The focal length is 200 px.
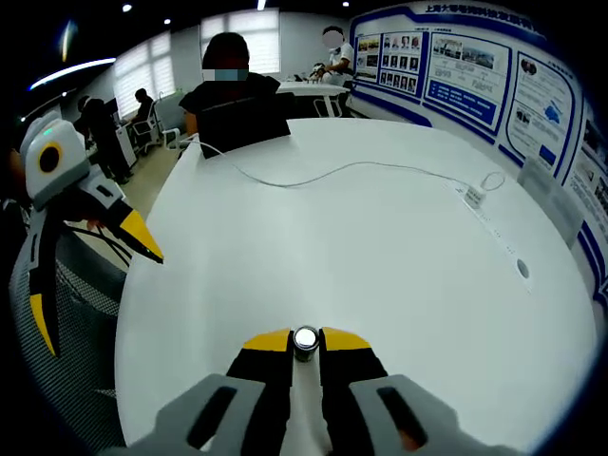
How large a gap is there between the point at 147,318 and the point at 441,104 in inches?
112.76

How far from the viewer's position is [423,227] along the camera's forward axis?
0.808 feet

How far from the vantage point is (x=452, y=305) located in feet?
0.544

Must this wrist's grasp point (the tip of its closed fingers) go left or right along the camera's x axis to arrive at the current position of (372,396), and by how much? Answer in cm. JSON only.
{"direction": "right", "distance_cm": 1.6}

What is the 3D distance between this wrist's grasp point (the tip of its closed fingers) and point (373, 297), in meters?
0.081

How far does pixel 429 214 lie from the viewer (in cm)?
26.7

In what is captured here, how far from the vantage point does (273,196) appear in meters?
0.286

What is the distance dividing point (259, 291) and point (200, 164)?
0.337m

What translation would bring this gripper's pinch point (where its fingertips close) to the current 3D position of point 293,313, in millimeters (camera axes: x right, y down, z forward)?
(-17, 9, 44)

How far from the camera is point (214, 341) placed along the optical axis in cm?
14.5

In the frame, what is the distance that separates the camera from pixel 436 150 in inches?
18.77

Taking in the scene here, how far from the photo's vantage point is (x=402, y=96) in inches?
87.87

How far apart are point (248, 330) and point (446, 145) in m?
0.776

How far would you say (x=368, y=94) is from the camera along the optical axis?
10.022 feet

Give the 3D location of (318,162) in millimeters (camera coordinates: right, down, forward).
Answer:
(21, -136, 360)

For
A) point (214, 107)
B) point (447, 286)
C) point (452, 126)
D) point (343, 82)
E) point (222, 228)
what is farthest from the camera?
point (343, 82)

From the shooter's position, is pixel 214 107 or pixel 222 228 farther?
pixel 214 107

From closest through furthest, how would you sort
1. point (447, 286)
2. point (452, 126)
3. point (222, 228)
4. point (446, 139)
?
point (447, 286) → point (222, 228) → point (446, 139) → point (452, 126)

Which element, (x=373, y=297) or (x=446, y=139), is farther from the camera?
(x=446, y=139)

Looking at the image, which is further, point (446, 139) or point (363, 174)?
point (446, 139)

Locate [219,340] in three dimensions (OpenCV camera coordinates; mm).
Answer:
(-78, 94, 147)

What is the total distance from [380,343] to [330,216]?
166 mm

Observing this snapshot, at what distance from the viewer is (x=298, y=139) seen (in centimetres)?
45.1

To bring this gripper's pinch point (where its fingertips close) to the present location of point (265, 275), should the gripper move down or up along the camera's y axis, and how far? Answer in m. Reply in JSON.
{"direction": "up", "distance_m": 0.021}

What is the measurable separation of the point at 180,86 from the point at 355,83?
147.96 inches

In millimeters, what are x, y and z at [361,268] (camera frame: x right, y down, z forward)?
(57, 35, 203)

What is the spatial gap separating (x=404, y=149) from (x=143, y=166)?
345.8 cm
